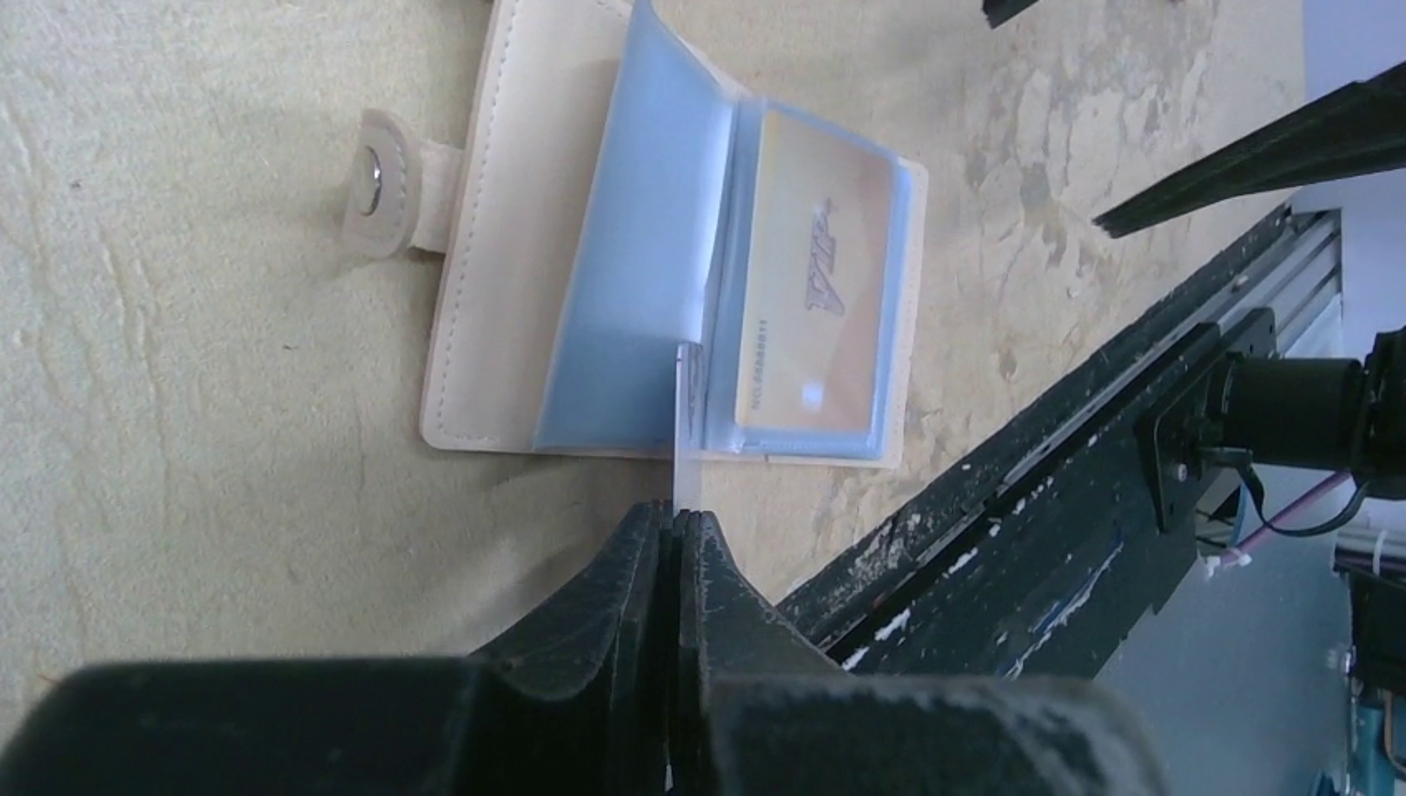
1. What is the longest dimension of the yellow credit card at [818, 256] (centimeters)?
It's 9cm long.
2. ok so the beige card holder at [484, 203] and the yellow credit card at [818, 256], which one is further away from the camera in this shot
I'd go with the yellow credit card.
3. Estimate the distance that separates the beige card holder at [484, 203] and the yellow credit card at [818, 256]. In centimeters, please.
Close to 10cm.
